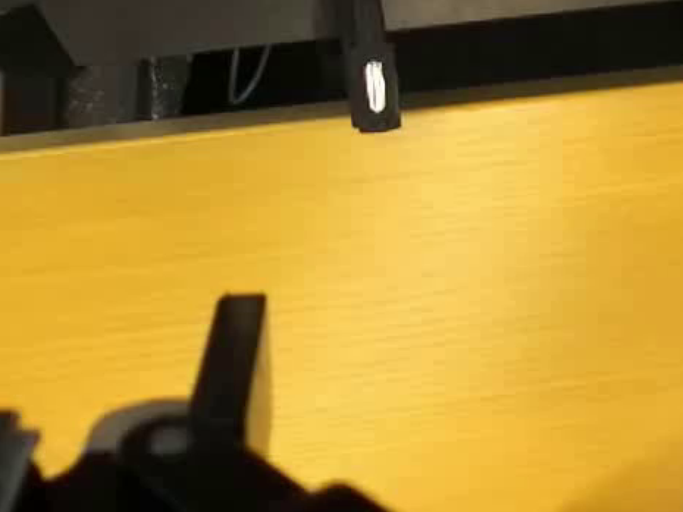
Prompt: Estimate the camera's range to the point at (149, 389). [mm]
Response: 483 mm

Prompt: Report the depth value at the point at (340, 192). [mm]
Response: 455 mm

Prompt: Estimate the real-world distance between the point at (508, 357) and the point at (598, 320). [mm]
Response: 44 mm

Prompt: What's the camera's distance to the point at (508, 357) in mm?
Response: 490 mm

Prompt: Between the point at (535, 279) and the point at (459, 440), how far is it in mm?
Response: 87 mm

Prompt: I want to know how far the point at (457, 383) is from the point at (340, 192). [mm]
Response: 108 mm

